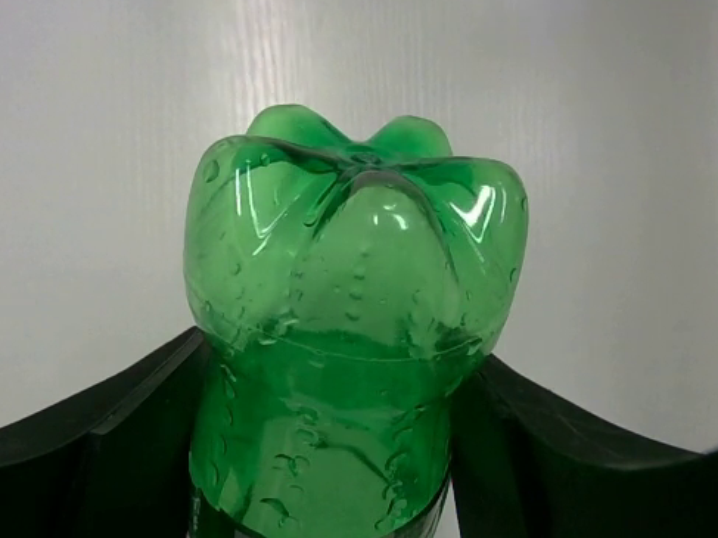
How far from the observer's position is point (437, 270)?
0.305 feet

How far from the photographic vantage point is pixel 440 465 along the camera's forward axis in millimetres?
117

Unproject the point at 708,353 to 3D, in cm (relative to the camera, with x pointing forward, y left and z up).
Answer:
(33.0, -19.9, -4.8)

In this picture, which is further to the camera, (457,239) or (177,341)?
(177,341)

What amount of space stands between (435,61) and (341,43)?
5.1 centimetres

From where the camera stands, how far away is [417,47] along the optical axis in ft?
1.016

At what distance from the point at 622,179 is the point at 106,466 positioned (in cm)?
31.1

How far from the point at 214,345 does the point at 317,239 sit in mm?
32

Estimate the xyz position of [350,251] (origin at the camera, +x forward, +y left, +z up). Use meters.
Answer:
(0.088, 0.001, 0.003)

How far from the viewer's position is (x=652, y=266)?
1.067 feet

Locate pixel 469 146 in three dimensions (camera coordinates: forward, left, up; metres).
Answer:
(0.314, -0.060, 0.066)

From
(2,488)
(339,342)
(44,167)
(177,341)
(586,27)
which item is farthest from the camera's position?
(586,27)

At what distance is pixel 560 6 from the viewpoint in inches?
12.46

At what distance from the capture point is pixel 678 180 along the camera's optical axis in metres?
0.326

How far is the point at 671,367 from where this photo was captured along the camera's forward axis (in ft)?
1.076

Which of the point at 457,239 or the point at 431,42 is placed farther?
the point at 431,42

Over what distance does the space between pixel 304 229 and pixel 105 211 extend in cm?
24.2

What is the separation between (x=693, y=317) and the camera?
0.328 meters

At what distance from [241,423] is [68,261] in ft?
0.757

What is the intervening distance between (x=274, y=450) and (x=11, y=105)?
0.274m

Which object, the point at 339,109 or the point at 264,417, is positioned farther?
the point at 339,109

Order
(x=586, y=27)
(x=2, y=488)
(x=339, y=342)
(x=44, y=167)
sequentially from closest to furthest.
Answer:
(x=2, y=488)
(x=339, y=342)
(x=44, y=167)
(x=586, y=27)

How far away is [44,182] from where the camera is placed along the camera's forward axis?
0.293 meters
